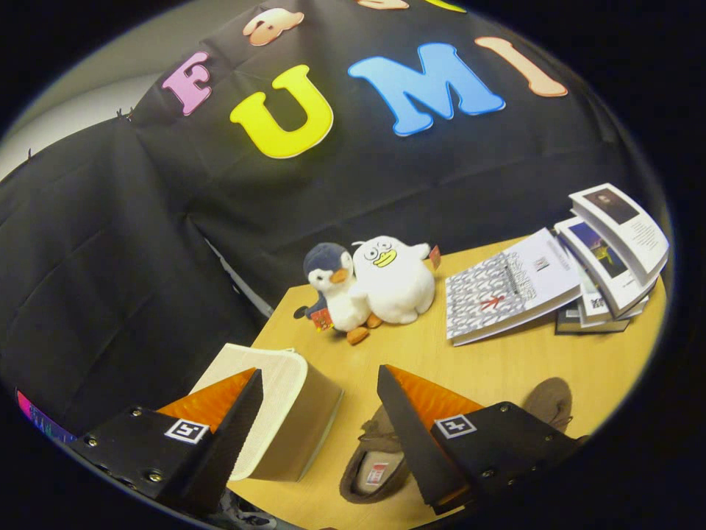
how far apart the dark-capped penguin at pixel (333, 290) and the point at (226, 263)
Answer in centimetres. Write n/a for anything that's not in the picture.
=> 84.4 cm
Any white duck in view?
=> yes
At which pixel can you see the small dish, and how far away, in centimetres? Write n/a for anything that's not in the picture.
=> n/a
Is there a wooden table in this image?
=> yes
